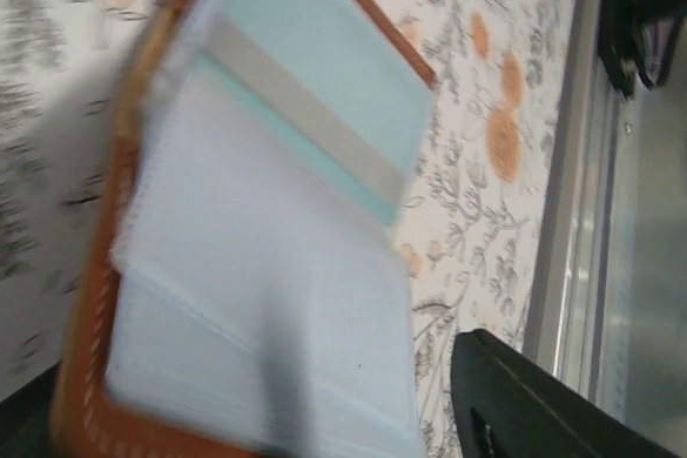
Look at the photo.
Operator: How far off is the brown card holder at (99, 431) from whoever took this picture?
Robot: 7.0 centimetres
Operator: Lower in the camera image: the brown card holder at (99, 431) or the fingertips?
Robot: the brown card holder at (99, 431)
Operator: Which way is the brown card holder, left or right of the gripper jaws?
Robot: left
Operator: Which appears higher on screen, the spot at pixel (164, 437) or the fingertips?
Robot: the fingertips
